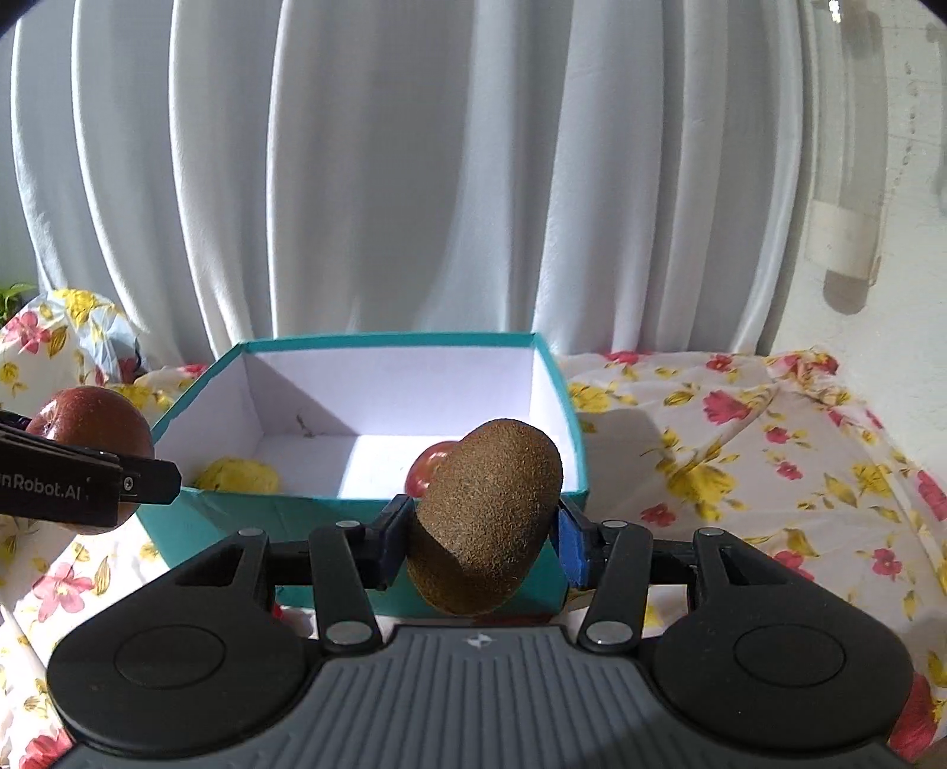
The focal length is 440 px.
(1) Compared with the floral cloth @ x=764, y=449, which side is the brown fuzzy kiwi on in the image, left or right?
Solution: Left.
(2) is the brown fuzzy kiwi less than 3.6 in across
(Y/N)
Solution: Y.
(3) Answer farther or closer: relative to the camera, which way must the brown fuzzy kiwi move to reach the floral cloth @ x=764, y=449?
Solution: Farther.
